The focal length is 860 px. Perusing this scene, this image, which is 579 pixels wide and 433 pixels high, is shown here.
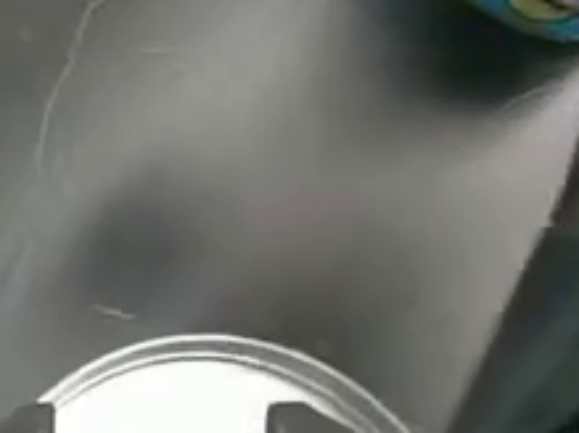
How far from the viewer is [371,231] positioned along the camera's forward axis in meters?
0.206

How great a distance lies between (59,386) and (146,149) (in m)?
0.059

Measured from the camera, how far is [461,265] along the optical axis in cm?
21.2

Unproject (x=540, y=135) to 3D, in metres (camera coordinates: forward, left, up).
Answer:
(0.241, -0.062, 0.020)

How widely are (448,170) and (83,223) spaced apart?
9.4 cm

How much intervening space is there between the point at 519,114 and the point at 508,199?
0.027 meters

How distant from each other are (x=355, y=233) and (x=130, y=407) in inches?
2.75

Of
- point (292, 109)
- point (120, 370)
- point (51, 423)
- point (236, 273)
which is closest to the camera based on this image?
point (51, 423)

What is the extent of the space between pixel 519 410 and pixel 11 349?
9.1cm

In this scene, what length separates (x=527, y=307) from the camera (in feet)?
0.410

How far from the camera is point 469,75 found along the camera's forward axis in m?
0.241

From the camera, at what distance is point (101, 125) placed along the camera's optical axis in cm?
18.8

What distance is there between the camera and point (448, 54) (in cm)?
24.2

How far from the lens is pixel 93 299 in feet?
0.557

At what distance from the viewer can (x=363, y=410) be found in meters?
0.184

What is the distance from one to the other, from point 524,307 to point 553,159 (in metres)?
0.121

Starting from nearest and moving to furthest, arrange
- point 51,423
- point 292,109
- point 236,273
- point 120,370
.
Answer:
1. point 51,423
2. point 120,370
3. point 236,273
4. point 292,109

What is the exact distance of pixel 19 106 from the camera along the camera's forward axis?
7.17 inches

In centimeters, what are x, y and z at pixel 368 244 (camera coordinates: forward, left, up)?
(20.4, -1.7, -0.7)

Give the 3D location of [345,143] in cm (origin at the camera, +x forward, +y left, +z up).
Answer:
(21.4, -1.2, 1.7)

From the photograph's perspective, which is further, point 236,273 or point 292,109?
point 292,109
